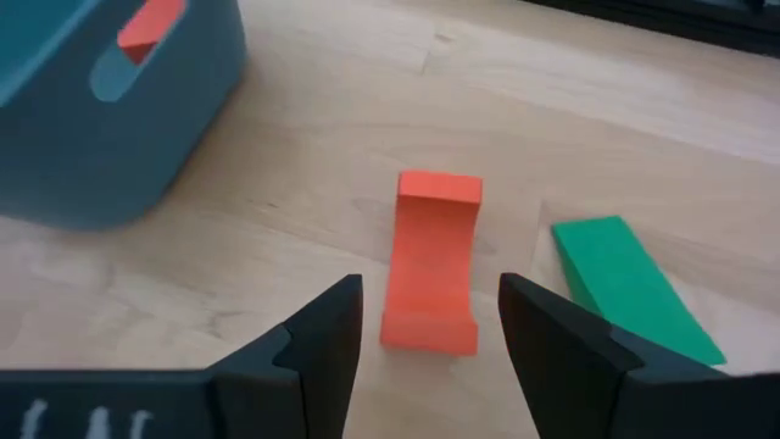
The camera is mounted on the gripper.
Q1. Is the green wedge block located at <628, 287>'s pixel x-coordinate less than half the image width?
A1. no

Q2. Would sliding the green wedge block located at <628, 287> a little leftward in the image bring it nearer to the orange arch-shaped block located at <432, 259>?
A2. yes

